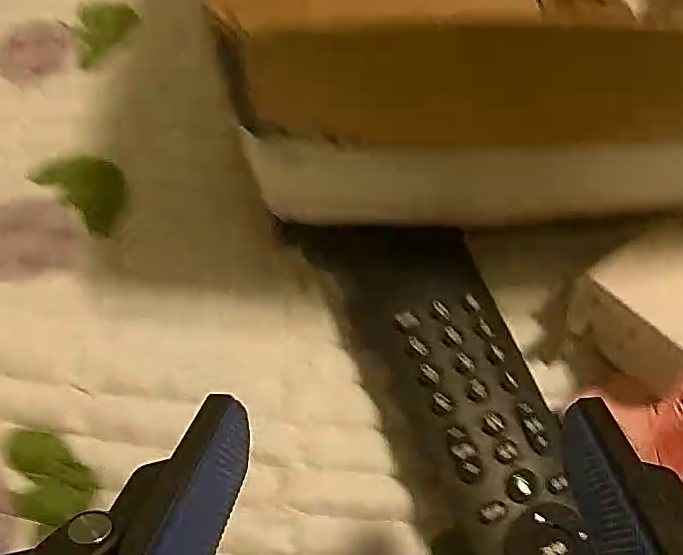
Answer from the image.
Find out if the long black remote at (485,416) is farther than 8 centimeters from the camera
=> Yes.
Find out if pixel (482,118) is farther than 25 centimeters from the camera
=> No.
Find out if the small white box at (665,296) is farther than 12 centimeters from the camera
=> Yes.
Find out if pixel (184,190) is farther than 41 centimeters from the camera
=> No.
Find out if pixel (458,225) is farther than 32 centimeters from the camera
=> No.
Find out if pixel (38,287) is farther than 40 centimeters from the camera
=> No.
How far off is pixel (465,39) from the long black remote at (485,416)?
=> 10 centimeters.
Would you say pixel (465,39) is behind pixel (608,368), depth-wise, from the camera's view?
=> No.
